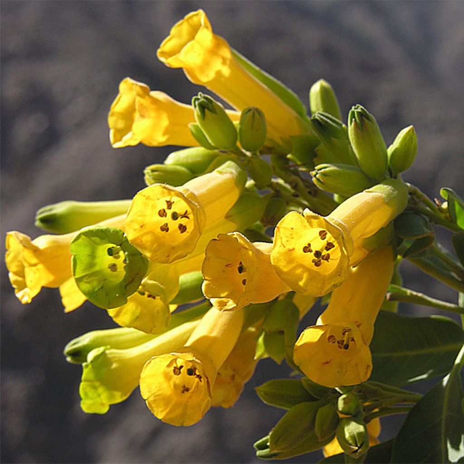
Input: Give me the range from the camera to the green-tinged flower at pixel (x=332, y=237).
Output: 16.3 cm.
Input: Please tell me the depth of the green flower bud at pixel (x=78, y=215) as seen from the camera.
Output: 20.4 cm.
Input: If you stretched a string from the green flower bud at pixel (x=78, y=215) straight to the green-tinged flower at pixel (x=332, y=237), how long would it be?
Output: 6.6 cm.
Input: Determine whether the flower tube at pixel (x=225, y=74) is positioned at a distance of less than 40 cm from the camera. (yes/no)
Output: Yes.
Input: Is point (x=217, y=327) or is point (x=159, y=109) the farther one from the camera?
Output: Point (x=159, y=109).
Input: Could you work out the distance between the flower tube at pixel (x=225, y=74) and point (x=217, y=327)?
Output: 6.3 cm.
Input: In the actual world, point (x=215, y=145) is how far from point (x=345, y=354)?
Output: 5.4 cm.
